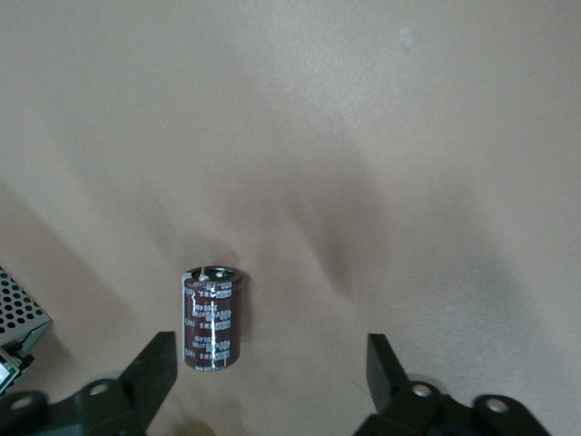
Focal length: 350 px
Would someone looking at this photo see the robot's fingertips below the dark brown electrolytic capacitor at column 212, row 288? Yes.
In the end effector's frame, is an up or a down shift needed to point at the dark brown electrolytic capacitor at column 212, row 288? Up.
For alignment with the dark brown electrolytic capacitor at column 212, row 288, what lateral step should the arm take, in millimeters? 29 mm to the left.
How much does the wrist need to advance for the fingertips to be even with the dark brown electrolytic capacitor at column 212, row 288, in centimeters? 0.9 cm.
